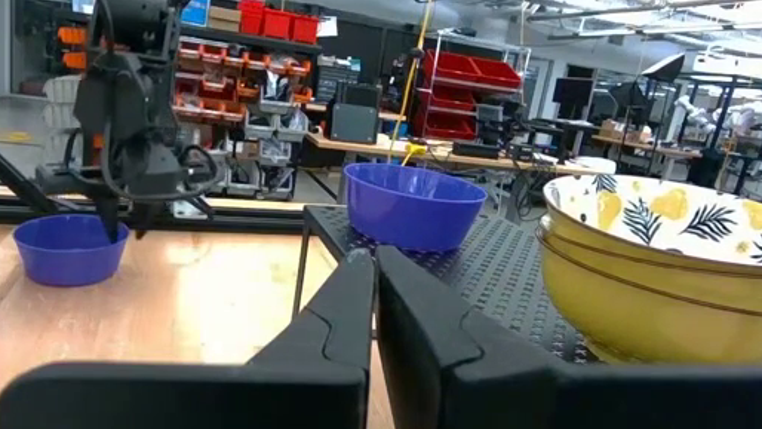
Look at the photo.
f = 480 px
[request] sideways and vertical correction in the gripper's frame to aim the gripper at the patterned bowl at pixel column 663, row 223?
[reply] Go 18 centimeters right and 6 centimeters down.
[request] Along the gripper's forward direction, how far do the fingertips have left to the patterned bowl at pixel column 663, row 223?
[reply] About 15 centimeters, forward only.
